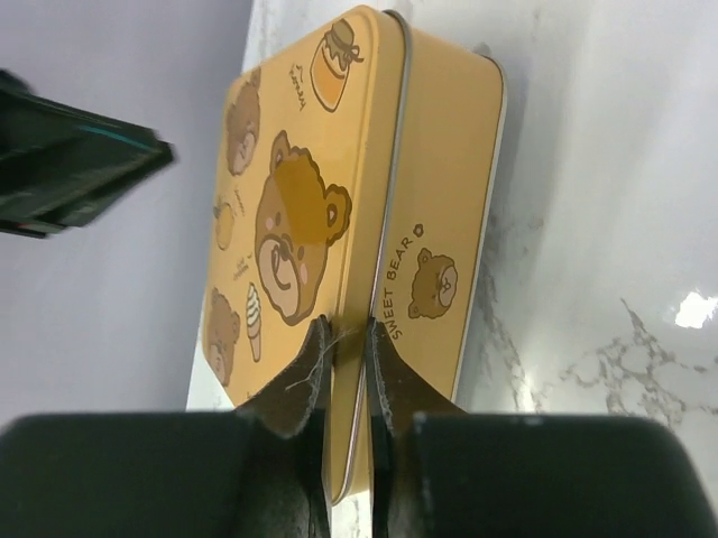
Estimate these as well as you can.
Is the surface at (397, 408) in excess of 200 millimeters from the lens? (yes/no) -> no
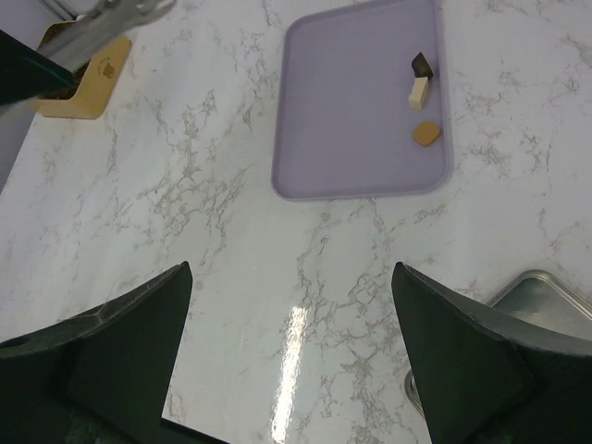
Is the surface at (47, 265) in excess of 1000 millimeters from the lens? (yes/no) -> no
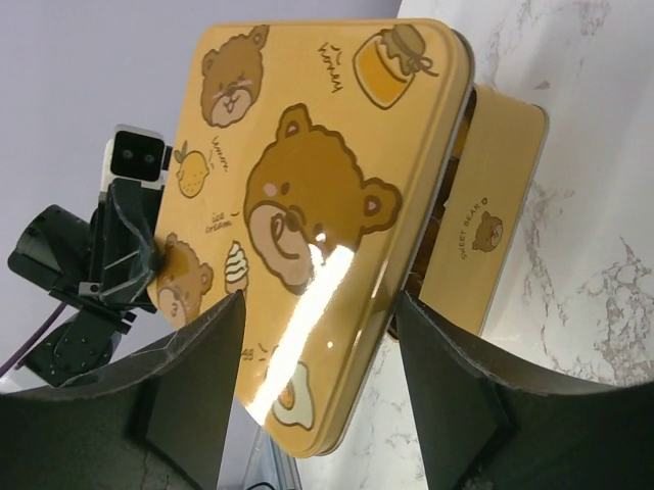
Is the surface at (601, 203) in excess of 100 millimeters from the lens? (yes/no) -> yes
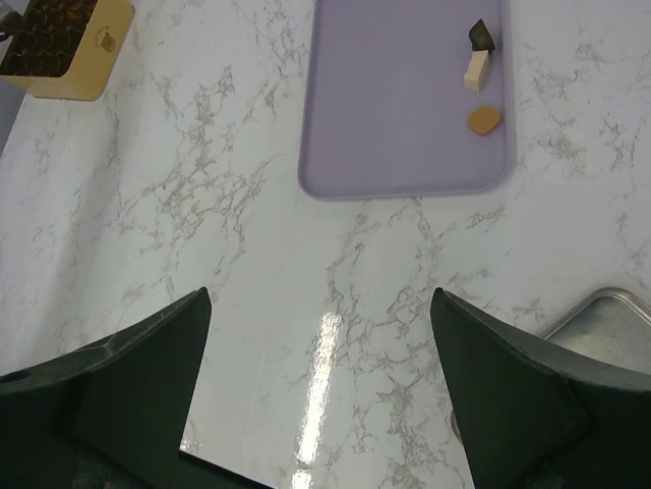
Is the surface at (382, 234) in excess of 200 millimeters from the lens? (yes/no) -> yes
